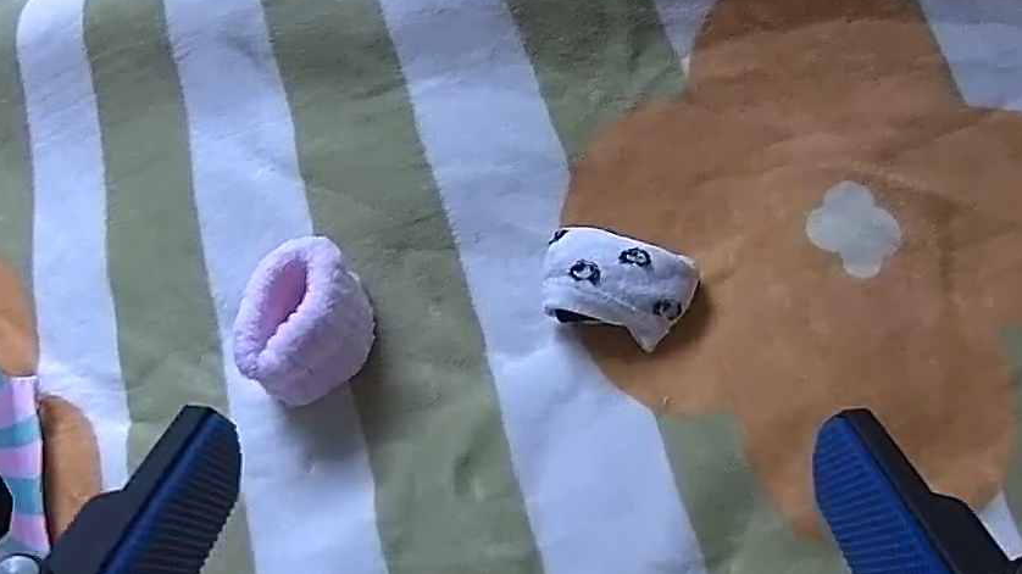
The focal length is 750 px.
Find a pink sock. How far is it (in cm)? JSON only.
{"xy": [306, 324], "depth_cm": 31.9}
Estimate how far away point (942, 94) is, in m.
0.34
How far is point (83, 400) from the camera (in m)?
0.37
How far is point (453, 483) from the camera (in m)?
0.33
